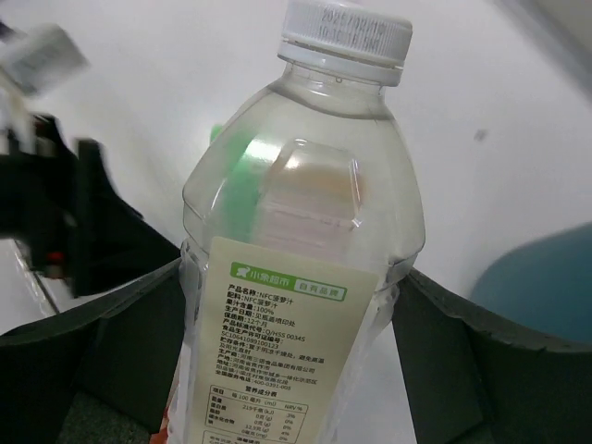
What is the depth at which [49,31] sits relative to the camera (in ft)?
0.676

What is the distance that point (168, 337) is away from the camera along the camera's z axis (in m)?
0.120

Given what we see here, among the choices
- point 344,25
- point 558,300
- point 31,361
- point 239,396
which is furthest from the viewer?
point 558,300

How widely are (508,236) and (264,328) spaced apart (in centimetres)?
40.8

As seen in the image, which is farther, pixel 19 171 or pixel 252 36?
pixel 252 36

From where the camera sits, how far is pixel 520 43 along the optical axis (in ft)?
1.548

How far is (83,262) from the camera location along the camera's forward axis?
226 millimetres

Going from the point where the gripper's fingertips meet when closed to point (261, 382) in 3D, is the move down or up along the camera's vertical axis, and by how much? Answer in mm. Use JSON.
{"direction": "down", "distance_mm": 34}

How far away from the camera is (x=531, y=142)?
1.471ft

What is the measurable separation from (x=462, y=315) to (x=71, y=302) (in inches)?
18.51

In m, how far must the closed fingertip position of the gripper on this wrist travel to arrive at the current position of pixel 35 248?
0.171

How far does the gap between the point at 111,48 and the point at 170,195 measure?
22.3 centimetres

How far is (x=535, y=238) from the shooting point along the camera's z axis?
42.7 cm

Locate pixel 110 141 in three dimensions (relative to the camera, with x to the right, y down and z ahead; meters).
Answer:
(-0.248, -0.100, 0.460)

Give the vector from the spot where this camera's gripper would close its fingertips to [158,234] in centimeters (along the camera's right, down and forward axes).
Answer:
(-10.1, -0.8, 11.6)

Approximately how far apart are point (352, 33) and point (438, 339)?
0.083 meters

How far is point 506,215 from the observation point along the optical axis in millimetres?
433

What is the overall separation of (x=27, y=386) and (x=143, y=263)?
0.698 ft

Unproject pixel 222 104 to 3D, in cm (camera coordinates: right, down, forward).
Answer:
(-10.5, -14.7, 46.4)

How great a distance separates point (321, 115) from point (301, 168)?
1.7 cm

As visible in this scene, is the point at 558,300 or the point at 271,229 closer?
the point at 271,229

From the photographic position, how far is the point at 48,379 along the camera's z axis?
0.212ft

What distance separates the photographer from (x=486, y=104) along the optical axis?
18.03 inches

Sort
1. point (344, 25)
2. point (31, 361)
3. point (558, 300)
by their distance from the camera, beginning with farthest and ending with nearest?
point (558, 300), point (344, 25), point (31, 361)

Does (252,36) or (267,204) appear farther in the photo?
(252,36)

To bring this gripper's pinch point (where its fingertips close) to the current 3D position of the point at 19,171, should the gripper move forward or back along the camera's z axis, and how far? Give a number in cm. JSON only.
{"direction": "forward", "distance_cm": 5.8}

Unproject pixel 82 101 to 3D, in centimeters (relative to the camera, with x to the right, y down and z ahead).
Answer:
(-29.0, -15.4, 47.0)
